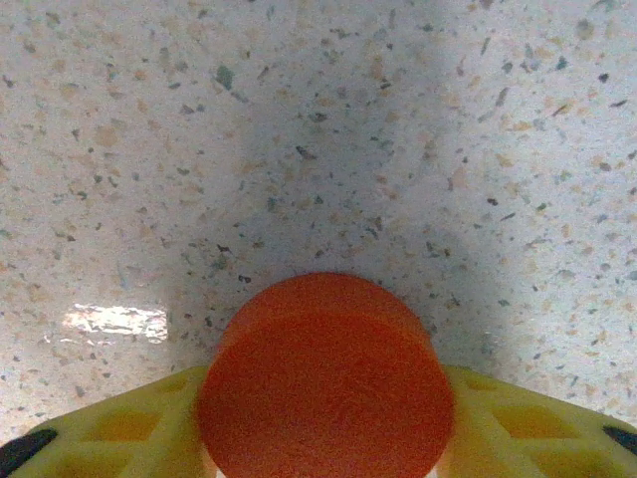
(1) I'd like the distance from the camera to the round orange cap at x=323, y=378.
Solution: around 0.074 meters
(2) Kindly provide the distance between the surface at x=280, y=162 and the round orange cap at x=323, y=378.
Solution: around 0.043 meters
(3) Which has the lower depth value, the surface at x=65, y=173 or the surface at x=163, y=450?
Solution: the surface at x=163, y=450
